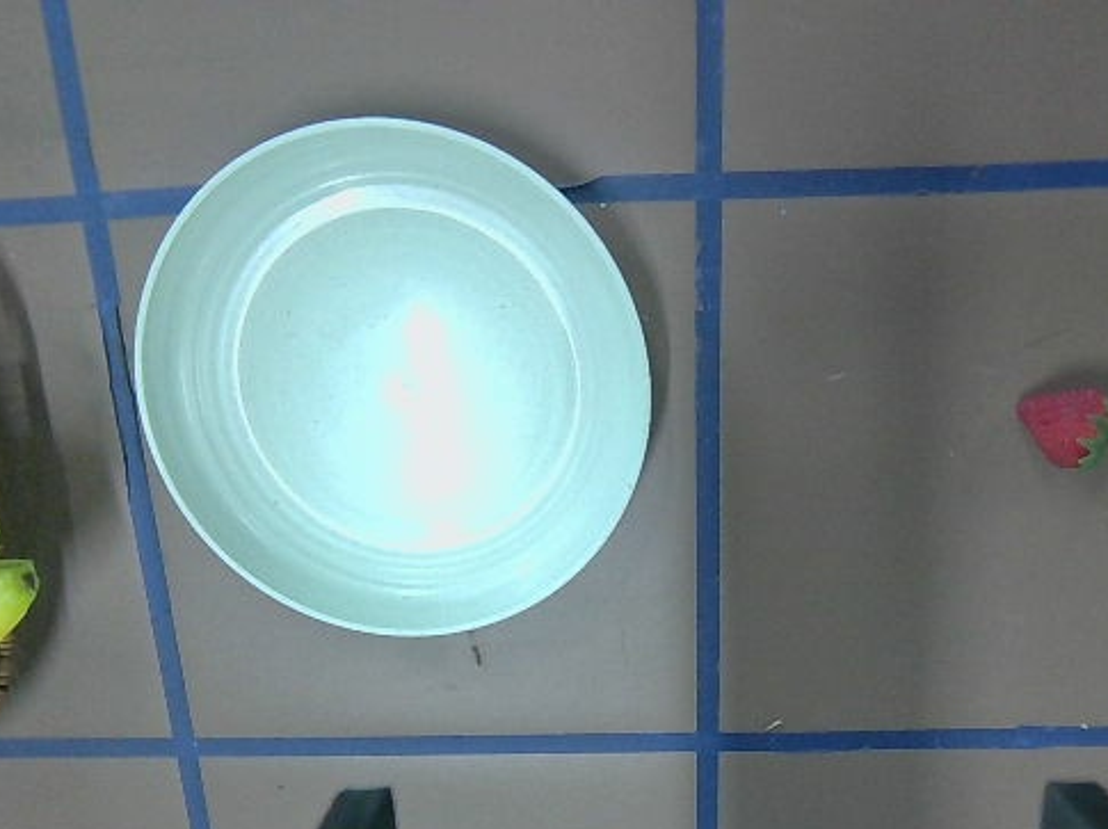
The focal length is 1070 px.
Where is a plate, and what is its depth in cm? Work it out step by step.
Pixel: (396, 387)
Opposite edges: (392, 119), (392, 633)
Size in pixels = 633 - 119 = 514 px
Actual size ~ 19.5 cm
Depth = focal length * actual size / size in pixels = 1070 * 19.5 / 514 = 40.6 cm
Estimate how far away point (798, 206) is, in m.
0.404
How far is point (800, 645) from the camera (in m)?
0.464
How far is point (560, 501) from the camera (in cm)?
43.1
